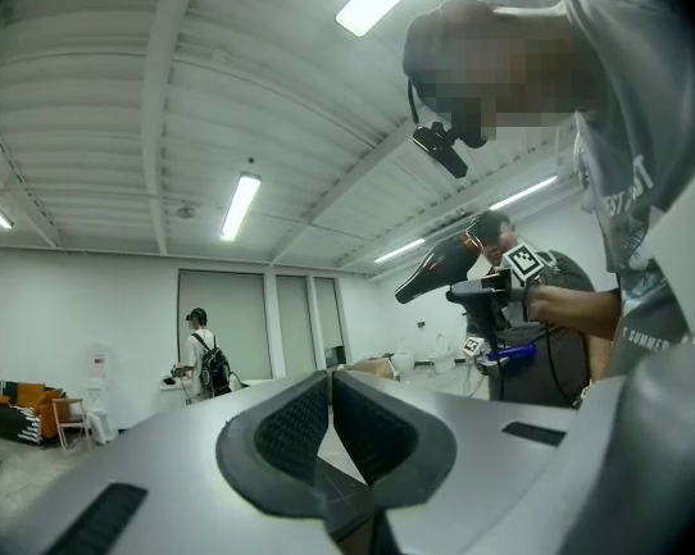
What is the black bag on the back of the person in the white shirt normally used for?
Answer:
Carrying belongings
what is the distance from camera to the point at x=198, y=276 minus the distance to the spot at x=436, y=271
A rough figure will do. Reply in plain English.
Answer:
Along the optical axis, the point at x=198, y=276 lies beyond the spot at x=436, y=271 by 7 feet.
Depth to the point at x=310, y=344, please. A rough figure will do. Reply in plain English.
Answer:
Looking through the camera, the point at x=310, y=344 is about 12 feet away.
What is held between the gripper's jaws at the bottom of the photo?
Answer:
Nothing
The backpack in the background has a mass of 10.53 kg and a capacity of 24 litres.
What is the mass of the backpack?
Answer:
10.53 kg
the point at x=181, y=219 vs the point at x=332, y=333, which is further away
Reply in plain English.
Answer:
Of the point at x=181, y=219 and the point at x=332, y=333, the camera is farther from the point at x=332, y=333.
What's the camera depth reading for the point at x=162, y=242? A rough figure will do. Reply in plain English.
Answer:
The estimated depth of the point at x=162, y=242 from the camera is 7 feet.
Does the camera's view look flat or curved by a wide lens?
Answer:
Curved by a wide lens
